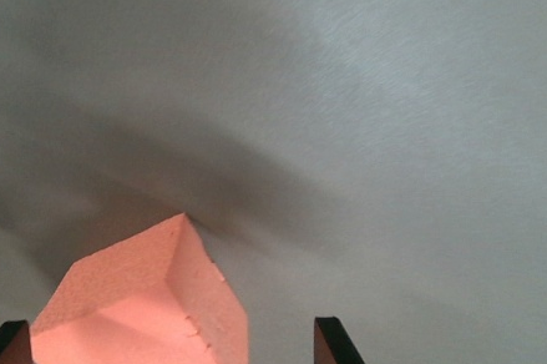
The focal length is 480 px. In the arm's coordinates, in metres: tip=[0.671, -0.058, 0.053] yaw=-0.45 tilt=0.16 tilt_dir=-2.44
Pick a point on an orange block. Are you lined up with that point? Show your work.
Orange block: pixel (141, 332)
Going straight down, the gripper lands at: (174, 335)
Gap right in the picture ≈ -0.009 m
Gap up in the picture ≈ 0.005 m
Picture right, in the arm's axes = (cos(yaw), sin(yaw)) = (cos(-0.45), sin(-0.45)) = (0.900, -0.435)
Picture up, in the arm's axes = (-sin(yaw), cos(yaw)) = (0.435, 0.900)
Move = gap right * picture right + gap up * picture up = -0.009 * (0.900, -0.435) + 0.005 * (0.435, 0.900) = (-0.006, 0.008) m
Goal = tip + move = (0.671, -0.058) + (-0.006, 0.008) = (0.665, -0.050) m
Length of the move = sqrt((-0.006)^2 + 0.008^2) = 0.010 m
Lined up (within 0.02 m)? 0.010 < 0.02, so yes
